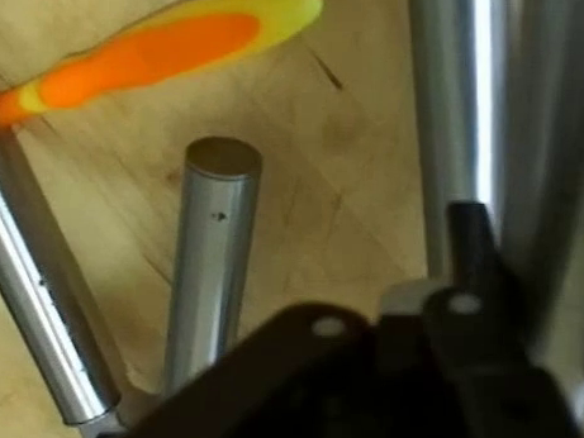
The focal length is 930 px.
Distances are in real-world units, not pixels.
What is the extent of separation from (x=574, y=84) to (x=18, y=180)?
0.654ft

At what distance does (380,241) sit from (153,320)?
9.0cm

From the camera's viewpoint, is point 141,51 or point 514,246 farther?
point 141,51

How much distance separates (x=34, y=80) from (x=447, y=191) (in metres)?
0.125

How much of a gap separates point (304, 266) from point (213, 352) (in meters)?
0.035

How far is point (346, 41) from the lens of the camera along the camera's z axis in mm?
223

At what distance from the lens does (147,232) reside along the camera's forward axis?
28.4 cm

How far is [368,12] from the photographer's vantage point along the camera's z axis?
21.7 cm

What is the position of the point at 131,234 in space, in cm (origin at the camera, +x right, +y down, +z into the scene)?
(-4.8, 0.4, 28.7)

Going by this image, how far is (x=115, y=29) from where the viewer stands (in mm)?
251

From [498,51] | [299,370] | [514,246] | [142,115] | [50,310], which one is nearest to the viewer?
[299,370]

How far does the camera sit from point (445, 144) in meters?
0.199

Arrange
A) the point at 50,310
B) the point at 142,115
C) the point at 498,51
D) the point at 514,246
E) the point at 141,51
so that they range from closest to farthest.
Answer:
the point at 514,246 → the point at 498,51 → the point at 141,51 → the point at 142,115 → the point at 50,310

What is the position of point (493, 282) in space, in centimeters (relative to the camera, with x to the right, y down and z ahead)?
(3.0, 0.9, 13.5)

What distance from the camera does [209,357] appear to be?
0.252 m

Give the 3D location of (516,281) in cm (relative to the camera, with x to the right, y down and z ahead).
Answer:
(3.4, 1.0, 14.0)

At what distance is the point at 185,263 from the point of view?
0.776 ft

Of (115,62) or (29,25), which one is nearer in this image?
(115,62)

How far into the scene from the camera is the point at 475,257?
143 mm

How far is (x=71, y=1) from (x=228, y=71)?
0.048 meters

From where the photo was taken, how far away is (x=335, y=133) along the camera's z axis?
238 millimetres

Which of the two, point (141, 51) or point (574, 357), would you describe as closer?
point (574, 357)

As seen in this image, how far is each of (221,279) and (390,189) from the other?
0.160ft
